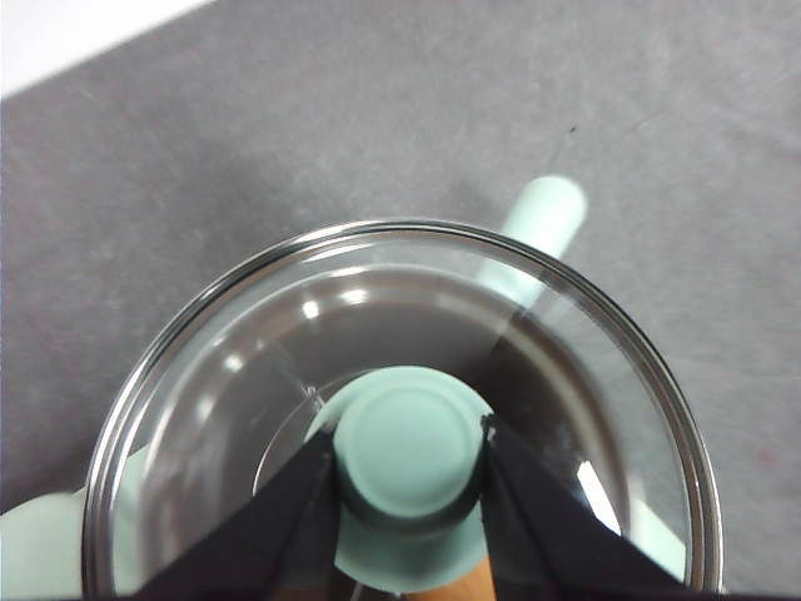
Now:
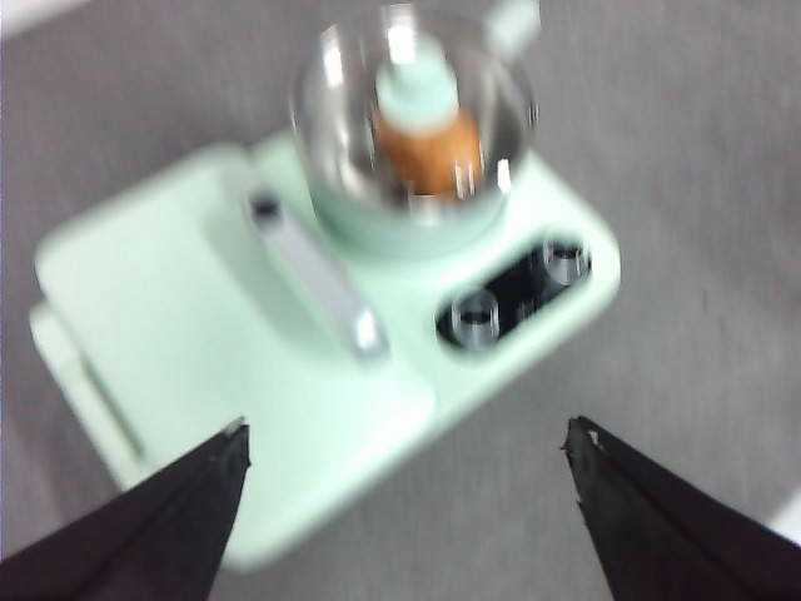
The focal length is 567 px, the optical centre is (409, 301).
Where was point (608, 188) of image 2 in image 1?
hidden
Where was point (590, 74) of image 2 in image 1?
[640, 258]
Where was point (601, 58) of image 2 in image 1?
[654, 232]
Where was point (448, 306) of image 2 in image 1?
out of view
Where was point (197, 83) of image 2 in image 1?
[63, 292]
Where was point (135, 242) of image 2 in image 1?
out of view
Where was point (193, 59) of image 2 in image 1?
[62, 253]
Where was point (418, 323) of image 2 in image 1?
out of view
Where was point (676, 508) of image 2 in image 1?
on the gripper
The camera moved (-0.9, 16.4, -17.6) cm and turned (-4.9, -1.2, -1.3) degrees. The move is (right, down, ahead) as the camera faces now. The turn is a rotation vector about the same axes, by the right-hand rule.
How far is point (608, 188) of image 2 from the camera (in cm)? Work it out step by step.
In image 1: hidden, so can't triangulate
Depth ≈ 51.6 cm
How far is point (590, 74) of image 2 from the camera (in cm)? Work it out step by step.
In image 1: (640, 258)
Lens distortion: small
Corrected for the turn = (640, 258) rotated by (4.9, 1.2, 1.3) degrees = (658, 214)
Shift in y = 214 - 74 = 140 px
Pixels from centre = 214 - 301 = -87 px
Depth = (focal length × move down - pixels from centre × move ahead) / shift = (567 × 16.4 - (-87) × (-17.6)) / 140 = (9298.8 - 1531.2) / 140 = 7767.6 / 140 = 55.5 cm
